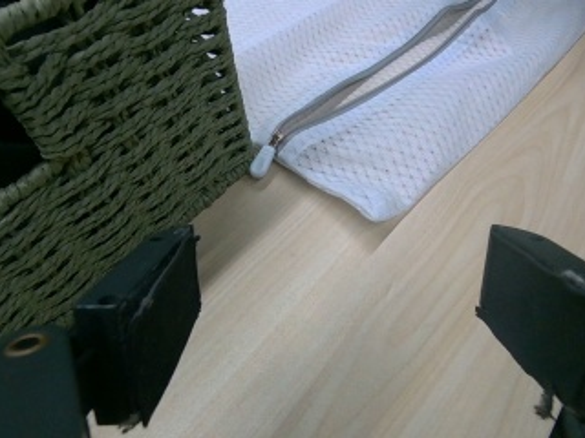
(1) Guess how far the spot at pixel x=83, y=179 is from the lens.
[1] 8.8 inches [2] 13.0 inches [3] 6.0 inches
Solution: [3]
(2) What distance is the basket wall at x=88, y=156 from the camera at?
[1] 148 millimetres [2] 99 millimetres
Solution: [1]
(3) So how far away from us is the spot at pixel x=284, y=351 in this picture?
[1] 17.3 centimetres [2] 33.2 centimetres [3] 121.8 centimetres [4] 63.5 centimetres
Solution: [1]
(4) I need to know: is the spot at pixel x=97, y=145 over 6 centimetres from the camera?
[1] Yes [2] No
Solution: [1]
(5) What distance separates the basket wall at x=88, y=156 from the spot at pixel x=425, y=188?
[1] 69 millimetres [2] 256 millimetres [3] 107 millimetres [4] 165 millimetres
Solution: [4]
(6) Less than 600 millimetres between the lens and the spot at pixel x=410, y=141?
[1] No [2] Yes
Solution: [2]
